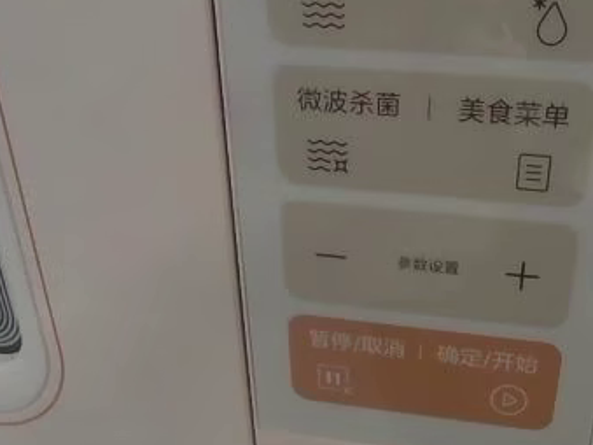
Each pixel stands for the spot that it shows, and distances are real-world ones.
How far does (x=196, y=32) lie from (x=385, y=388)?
0.270 ft

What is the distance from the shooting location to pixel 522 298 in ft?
0.431

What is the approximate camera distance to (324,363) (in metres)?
0.153

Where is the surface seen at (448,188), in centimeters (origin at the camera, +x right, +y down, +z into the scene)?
(2.8, -0.6, 12.7)

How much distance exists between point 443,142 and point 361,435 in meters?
0.073

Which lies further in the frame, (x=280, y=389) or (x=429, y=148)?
(x=280, y=389)

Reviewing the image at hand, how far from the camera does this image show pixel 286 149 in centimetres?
13.5

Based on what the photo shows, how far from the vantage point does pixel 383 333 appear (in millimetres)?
144

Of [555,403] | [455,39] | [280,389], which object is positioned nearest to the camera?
[455,39]

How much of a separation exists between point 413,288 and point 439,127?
34mm

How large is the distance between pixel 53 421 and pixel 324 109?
118 millimetres

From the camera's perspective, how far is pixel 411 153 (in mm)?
127

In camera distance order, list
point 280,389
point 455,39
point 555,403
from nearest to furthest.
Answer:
point 455,39, point 555,403, point 280,389

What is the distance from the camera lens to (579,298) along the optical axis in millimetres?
127

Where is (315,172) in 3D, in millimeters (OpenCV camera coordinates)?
(4, -9, 135)

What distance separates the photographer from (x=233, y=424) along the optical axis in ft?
0.555

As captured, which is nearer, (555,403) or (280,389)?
(555,403)

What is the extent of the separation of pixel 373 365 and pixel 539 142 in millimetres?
61

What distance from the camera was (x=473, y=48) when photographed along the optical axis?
0.116 metres

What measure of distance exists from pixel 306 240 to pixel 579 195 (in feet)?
0.178

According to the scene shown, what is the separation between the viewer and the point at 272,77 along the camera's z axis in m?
0.130

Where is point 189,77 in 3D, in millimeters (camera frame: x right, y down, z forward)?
(-20, -27, 136)

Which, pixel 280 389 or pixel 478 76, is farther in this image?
pixel 280 389
